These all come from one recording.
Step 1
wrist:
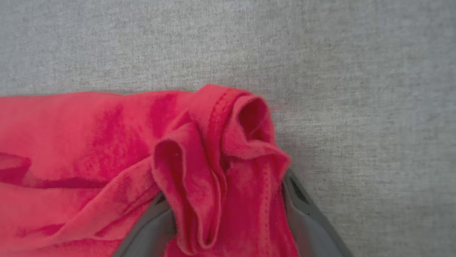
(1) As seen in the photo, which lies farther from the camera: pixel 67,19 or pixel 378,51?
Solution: Pixel 67,19
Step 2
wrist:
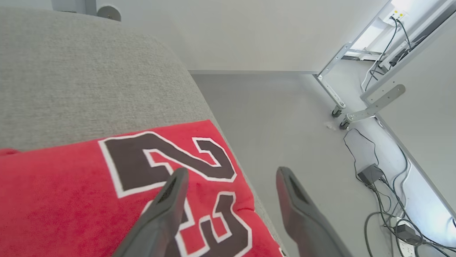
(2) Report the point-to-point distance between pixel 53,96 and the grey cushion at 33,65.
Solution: ~4.5 centimeters
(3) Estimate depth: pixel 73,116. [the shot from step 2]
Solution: ~19.4 centimeters
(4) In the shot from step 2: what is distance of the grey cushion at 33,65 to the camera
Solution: ~20.8 centimeters
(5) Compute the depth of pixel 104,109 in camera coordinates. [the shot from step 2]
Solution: ~20.8 centimeters
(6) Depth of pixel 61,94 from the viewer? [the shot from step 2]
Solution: ~20.1 centimeters
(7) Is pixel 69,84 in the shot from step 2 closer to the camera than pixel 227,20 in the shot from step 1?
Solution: No
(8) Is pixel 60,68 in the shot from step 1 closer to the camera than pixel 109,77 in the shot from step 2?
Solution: Yes
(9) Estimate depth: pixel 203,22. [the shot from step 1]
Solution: ~10.5 centimeters
